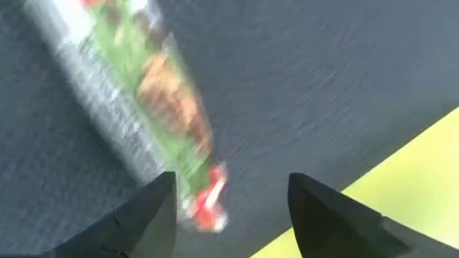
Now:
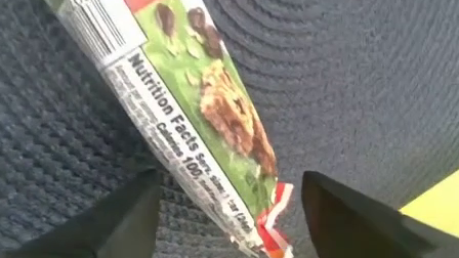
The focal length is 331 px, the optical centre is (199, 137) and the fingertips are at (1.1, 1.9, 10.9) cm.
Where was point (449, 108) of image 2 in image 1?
[397, 85]
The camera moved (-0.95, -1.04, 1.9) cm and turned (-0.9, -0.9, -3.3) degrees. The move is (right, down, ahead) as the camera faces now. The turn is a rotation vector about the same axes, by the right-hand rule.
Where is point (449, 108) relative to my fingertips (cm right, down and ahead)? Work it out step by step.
Same point in image 1: (397, 85)
Lens distortion: small
Corrected for the turn = (397, 85) rotated by (0.9, 0.9, 3.3) degrees = (407, 91)
Parallax in x = 407 - 449 = -42 px
Pixels from centre = 407 - 199 = 208 px
Depth = (focal length * move right - pixels from centre * move ahead) / parallax = (331 * (-0.95) - 208 * 1.9) / (-42) = (-314.45 - 395.2) / (-42) = -709.65 / (-42) = 16.9 cm
Right of the camera: about 13.0 cm
Down from the camera: about -1.5 cm
From the fingertips = (right, down, depth) - fingertips = (13.0, -1.5, 16.9) - (1.1, 1.9, 10.9) = (11.9, -3.4, 6.0) cm
Between the fingers? no
